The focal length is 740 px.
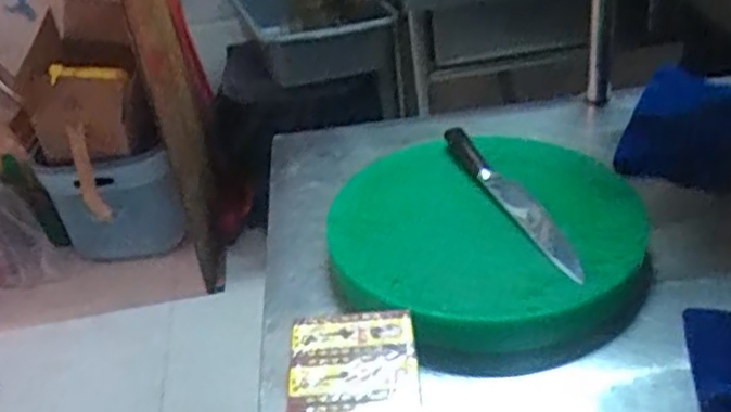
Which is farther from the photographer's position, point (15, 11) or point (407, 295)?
point (15, 11)

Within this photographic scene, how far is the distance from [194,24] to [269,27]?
27.9 centimetres

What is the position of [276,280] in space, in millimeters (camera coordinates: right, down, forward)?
(-108, 89, 895)

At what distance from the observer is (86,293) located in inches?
87.10

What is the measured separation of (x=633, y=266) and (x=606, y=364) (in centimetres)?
12.3

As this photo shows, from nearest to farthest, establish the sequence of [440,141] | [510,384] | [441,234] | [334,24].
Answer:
[510,384], [441,234], [440,141], [334,24]

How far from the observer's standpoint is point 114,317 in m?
2.06

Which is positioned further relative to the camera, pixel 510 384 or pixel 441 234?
pixel 441 234

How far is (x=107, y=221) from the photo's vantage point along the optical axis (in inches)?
80.81

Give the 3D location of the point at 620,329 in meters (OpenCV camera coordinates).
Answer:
(0.267, 0.129, 0.777)

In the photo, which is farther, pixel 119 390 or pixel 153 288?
pixel 153 288

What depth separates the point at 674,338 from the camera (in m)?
0.76

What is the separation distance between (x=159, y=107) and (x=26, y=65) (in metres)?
0.47

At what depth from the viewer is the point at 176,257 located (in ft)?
6.75

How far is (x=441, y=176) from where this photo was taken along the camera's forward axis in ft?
3.21

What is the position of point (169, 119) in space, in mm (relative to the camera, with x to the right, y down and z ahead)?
(-502, -221, 1911)

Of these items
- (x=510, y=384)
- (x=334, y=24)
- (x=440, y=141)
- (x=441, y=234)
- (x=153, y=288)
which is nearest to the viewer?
(x=510, y=384)

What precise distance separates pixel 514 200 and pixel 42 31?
1644mm

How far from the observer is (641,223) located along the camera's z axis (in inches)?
33.20

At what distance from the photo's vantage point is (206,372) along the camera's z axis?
72.77 inches

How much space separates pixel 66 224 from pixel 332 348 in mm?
1671

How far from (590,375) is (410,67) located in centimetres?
129.6

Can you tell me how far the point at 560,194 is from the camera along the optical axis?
928 mm
